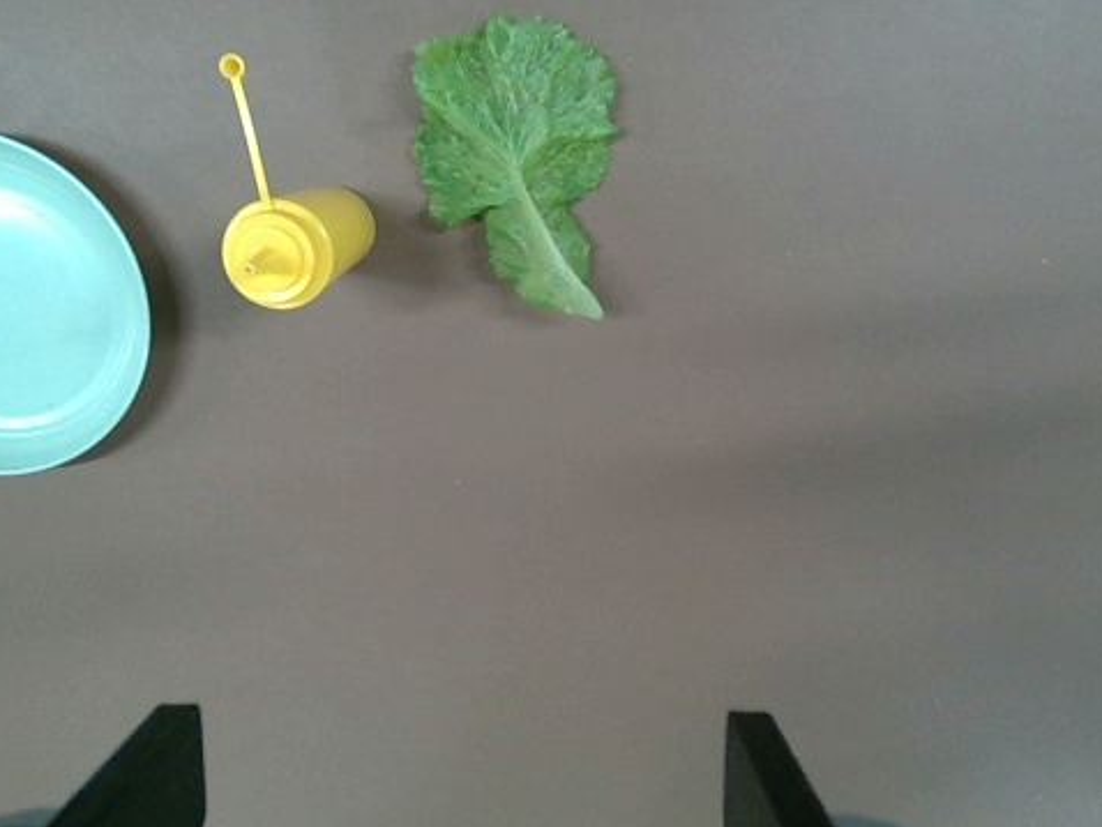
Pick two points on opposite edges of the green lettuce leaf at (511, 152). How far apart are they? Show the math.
Physical span ≈ 13.9 cm
Edge pixels: (503, 276), (520, 19)
Span in pixels = √((520 - 503)² + (276 - 19)²) = 258 px
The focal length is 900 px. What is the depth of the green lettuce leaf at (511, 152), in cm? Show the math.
Distance = focal length × physical span / span in pixels = 900 × 13.9 / 258 = 48.5 cm
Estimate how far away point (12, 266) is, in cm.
51.3
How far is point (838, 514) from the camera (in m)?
0.57
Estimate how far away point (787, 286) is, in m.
0.53
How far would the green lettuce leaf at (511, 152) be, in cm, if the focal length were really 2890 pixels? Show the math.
Distance = focal length × physical span / span in pixels = 2890 × 13.9 / 258 = 155.7 cm
